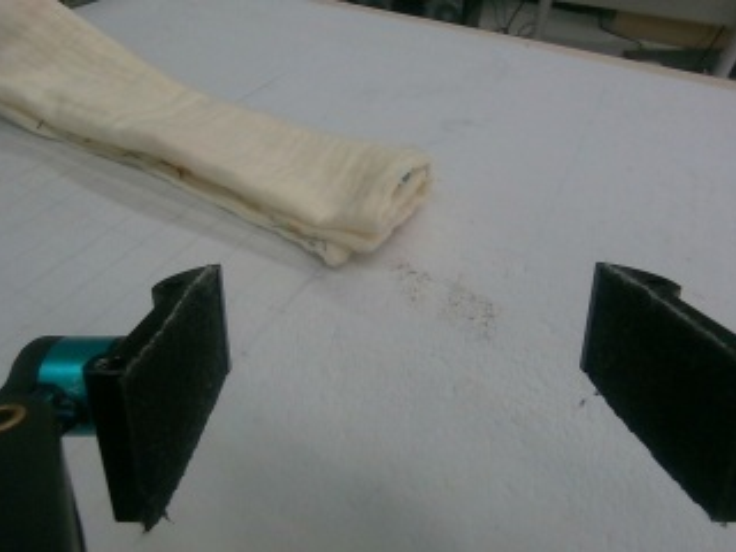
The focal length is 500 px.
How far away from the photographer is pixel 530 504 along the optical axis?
148 mm

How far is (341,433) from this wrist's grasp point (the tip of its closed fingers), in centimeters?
6.8

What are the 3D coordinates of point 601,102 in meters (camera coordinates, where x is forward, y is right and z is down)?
(0.339, 0.157, -0.117)

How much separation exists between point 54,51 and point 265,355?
0.250m

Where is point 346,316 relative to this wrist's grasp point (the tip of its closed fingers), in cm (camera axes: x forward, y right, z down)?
(8.5, -1.4, 1.0)

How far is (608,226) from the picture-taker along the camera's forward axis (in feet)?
0.799

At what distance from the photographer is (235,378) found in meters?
0.176

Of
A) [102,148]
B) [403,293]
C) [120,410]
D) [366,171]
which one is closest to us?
[120,410]

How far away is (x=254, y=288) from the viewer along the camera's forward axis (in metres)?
0.206

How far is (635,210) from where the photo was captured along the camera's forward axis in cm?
25.4

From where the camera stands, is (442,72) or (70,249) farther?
(442,72)

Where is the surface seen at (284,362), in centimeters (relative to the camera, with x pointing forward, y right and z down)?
(18.1, -3.1, 3.1)

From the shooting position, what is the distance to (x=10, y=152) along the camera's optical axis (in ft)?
0.899

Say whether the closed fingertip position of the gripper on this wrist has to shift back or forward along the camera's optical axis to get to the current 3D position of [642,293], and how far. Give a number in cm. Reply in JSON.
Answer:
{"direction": "back", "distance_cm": 2.8}

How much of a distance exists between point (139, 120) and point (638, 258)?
25.3 centimetres

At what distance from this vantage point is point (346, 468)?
0.154 meters

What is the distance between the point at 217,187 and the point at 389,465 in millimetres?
157

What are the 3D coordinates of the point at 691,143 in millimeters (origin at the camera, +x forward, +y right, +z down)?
(303, 193, -79)

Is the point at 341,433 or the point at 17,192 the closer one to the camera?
the point at 341,433

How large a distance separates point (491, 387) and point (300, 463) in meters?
0.070

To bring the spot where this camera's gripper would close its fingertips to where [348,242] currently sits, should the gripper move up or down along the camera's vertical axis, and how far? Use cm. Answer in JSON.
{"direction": "up", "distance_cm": 2.0}

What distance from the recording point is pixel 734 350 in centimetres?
6.7

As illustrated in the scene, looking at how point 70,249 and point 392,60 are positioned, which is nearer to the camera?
point 70,249

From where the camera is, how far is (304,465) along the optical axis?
0.505ft

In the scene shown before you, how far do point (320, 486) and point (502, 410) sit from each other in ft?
0.215

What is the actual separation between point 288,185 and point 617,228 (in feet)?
0.518

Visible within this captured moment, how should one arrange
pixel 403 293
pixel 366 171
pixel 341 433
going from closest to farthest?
pixel 341 433 < pixel 403 293 < pixel 366 171
